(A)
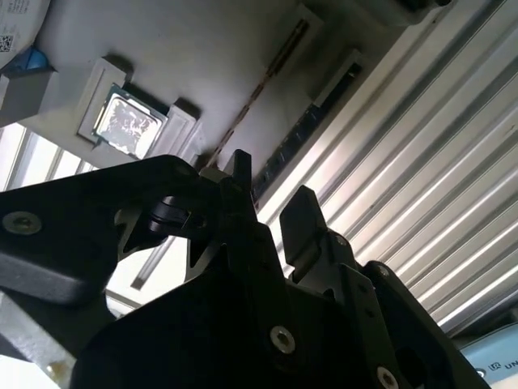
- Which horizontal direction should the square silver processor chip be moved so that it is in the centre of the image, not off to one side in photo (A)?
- right
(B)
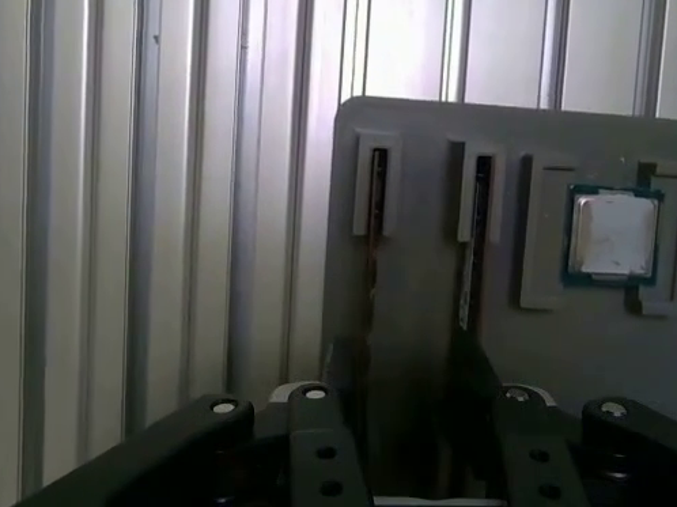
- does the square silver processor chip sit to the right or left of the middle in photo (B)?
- right
